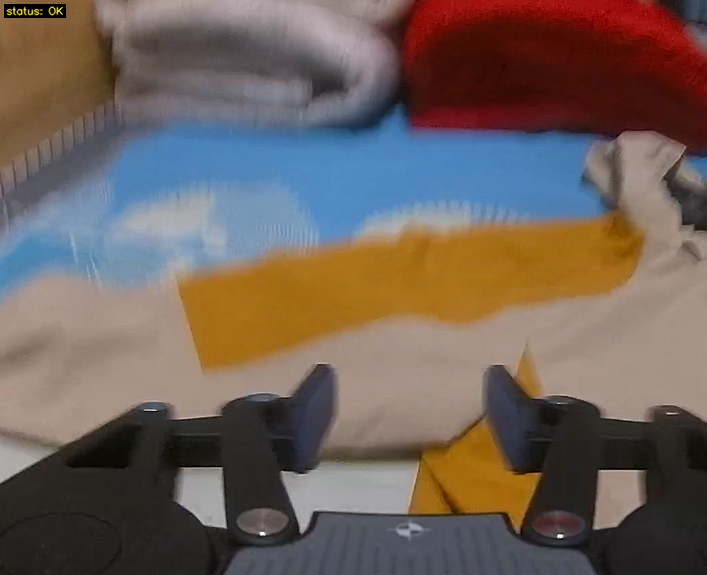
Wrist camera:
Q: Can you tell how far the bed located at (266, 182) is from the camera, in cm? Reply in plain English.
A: Approximately 65.0 centimeters.
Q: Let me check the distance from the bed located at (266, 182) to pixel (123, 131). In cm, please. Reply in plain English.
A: They're about 40.5 centimeters apart.
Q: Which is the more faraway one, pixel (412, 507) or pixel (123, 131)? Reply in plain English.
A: Pixel (123, 131) is further.
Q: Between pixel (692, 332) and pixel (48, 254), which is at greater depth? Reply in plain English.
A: The more distant is pixel (48, 254).
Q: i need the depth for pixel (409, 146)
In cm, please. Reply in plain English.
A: Around 72.5 centimeters.
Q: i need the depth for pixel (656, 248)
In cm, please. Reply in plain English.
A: Depth: 43.1 centimeters.
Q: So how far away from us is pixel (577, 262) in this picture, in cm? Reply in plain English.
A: 45.6 centimeters.
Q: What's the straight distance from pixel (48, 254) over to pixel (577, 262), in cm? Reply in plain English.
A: About 60.1 centimeters.
